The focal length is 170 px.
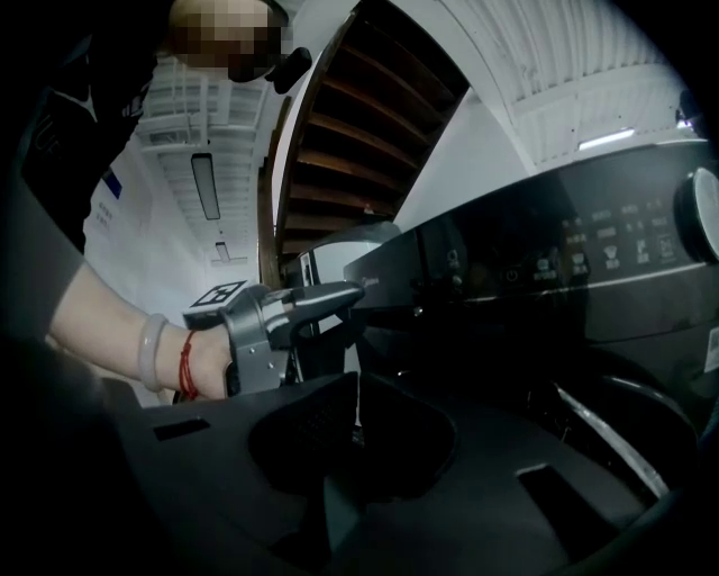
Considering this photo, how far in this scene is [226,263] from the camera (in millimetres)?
3630

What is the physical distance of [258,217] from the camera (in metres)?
1.503

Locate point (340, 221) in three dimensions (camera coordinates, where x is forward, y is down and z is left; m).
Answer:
(1.696, -0.682, 0.221)

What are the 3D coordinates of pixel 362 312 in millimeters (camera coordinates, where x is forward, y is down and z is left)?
(298, 45, 0)

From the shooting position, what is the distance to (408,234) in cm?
19.9

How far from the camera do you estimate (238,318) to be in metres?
0.118

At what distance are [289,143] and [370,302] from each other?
149.7 centimetres

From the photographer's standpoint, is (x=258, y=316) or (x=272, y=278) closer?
(x=258, y=316)

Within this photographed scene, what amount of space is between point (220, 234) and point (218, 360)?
14.088 ft

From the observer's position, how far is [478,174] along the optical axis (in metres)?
1.210

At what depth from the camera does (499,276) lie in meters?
0.120

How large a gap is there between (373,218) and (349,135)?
34.19 inches

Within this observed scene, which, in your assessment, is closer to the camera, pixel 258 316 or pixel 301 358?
pixel 258 316

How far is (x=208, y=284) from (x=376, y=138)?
4.651 metres

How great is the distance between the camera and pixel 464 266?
146mm

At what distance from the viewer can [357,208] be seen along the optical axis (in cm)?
162.3

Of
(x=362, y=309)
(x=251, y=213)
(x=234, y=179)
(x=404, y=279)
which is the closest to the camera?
(x=404, y=279)
